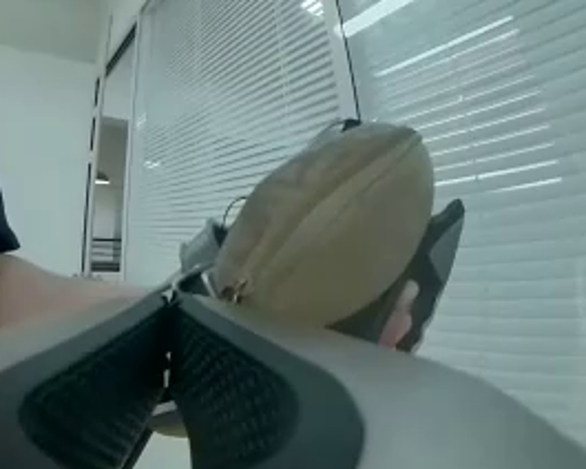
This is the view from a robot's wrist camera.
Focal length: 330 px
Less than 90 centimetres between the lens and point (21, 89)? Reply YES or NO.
NO

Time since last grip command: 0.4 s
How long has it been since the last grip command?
0.4 s

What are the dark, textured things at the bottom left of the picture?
The gripper's fingers

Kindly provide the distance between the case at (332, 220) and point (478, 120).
around 40.2 centimetres

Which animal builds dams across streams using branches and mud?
The beaver

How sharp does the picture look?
Soft and slightly blurry

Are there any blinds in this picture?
Yes, there are white horizontal blinds in the background.

